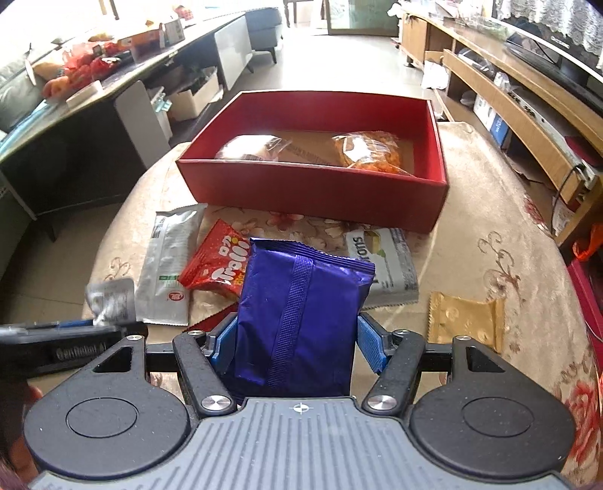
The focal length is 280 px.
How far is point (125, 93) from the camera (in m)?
0.399
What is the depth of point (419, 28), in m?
0.906
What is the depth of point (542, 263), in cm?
22.7
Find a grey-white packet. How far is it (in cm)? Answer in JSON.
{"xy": [392, 264], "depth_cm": 23.5}
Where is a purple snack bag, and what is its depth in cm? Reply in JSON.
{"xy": [301, 308], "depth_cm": 12.5}
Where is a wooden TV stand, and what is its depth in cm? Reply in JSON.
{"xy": [508, 105], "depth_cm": 41.0}
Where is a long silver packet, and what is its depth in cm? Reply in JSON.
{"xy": [169, 264], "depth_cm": 25.8}
